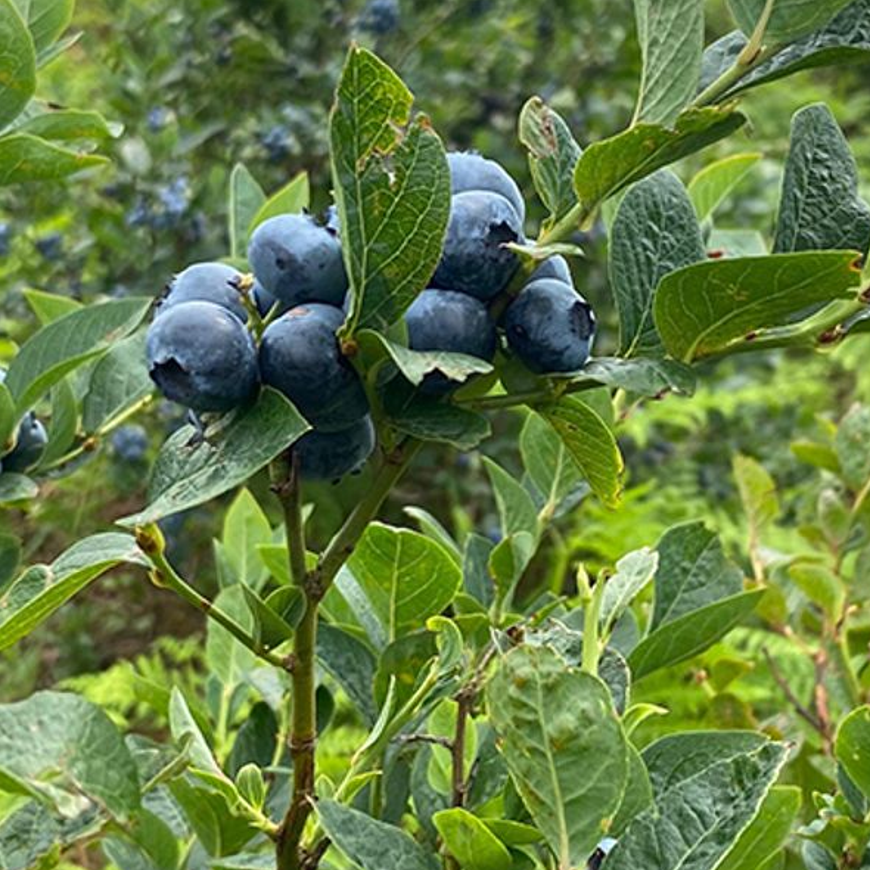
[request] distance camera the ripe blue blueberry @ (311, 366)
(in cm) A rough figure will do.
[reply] 20
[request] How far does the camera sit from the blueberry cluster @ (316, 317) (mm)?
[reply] 199
